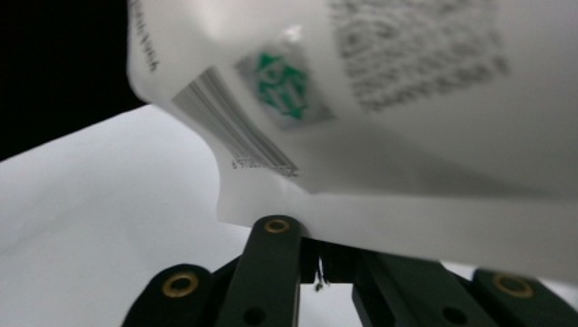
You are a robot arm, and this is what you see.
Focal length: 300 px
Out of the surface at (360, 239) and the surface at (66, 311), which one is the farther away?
The surface at (66, 311).
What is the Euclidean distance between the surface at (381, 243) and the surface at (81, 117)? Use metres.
0.384 m.
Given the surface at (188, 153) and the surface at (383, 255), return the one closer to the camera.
The surface at (383, 255).
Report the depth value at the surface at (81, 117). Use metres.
0.341 m.
